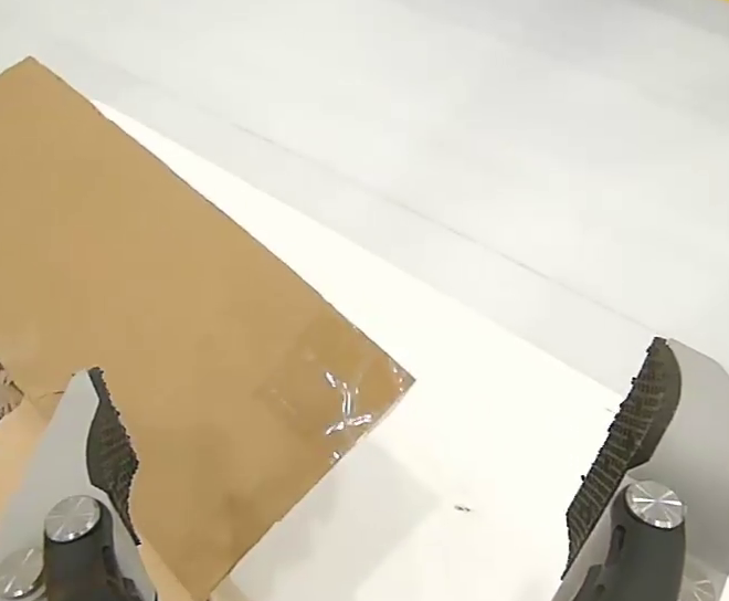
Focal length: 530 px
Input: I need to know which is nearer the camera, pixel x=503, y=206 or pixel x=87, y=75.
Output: pixel x=503, y=206
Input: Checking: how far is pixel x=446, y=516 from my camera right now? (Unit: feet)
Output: 1.2
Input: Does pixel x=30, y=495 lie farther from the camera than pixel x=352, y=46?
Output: no
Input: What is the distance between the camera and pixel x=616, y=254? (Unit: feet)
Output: 4.3
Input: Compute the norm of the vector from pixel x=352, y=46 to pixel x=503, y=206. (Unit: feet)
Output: 2.6
